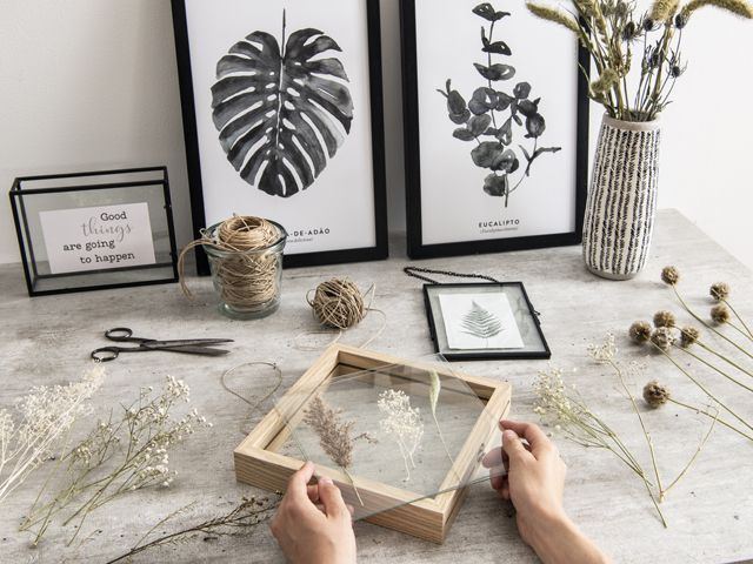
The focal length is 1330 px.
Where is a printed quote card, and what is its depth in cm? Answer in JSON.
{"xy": [98, 237], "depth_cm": 181.3}
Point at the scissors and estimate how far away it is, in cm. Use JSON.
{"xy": [155, 346], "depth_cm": 170.3}
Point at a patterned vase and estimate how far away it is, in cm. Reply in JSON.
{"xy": [621, 199], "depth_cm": 179.8}
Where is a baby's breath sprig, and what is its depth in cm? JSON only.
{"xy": [117, 458], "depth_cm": 150.9}
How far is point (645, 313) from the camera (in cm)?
176.7
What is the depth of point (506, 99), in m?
1.874
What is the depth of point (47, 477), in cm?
148.2
